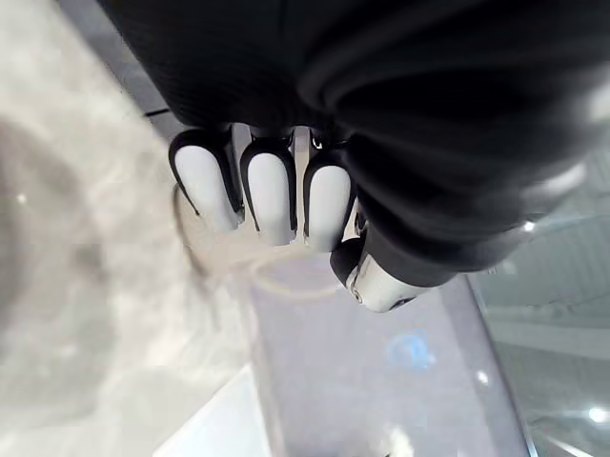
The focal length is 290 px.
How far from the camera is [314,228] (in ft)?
0.326

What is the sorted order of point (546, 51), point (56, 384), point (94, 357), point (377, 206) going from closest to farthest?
point (546, 51)
point (377, 206)
point (56, 384)
point (94, 357)

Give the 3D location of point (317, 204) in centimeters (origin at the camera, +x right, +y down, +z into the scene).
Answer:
(0.1, -1.1, 9.2)

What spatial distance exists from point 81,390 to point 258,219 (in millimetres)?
110

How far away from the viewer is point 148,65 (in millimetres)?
63

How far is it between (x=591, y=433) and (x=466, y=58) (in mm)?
531

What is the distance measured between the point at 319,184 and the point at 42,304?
0.419 ft

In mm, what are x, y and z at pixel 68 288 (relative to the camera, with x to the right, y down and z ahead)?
(-114, 23, 132)

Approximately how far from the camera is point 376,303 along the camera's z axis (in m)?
0.095

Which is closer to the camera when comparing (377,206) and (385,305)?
(377,206)

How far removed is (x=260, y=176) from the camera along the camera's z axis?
8.9 cm

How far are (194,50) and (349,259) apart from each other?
0.075 m

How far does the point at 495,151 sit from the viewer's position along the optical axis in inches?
1.72

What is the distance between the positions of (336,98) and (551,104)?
0.035m

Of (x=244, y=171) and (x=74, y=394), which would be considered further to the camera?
(x=74, y=394)

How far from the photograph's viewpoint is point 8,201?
0.408 feet

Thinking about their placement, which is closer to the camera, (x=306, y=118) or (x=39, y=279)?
(x=306, y=118)

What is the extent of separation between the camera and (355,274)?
10.1cm

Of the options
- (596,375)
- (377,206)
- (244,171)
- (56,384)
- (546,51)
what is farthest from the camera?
(596,375)

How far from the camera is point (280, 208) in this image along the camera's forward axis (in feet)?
0.319

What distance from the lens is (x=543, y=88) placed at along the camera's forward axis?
0.126ft

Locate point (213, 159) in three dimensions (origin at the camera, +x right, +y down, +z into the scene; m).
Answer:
(-0.029, -0.023, 0.084)

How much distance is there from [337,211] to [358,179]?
28 millimetres
